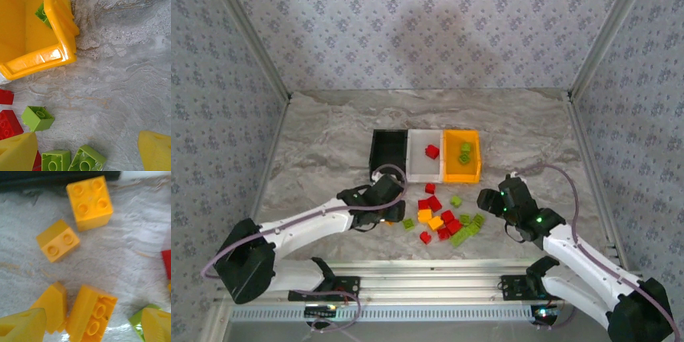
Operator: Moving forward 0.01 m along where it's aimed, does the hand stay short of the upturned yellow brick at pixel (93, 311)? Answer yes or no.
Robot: Yes.
